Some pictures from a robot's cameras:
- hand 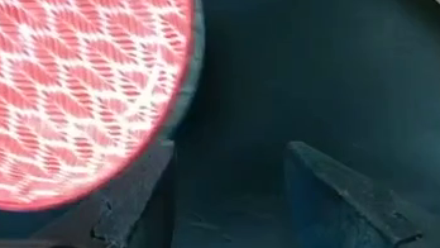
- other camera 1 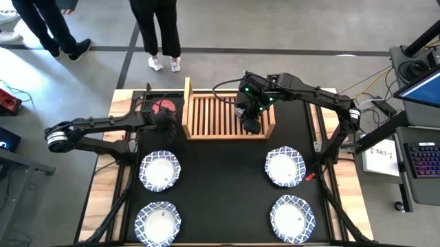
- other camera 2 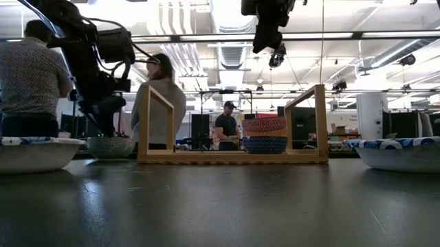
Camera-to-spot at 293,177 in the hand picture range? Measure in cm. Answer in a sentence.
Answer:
It's 10 cm away.
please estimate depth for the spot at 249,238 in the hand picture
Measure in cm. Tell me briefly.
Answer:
Looks like 17 cm.
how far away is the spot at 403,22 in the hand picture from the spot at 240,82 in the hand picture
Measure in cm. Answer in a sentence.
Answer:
They're about 7 cm apart.
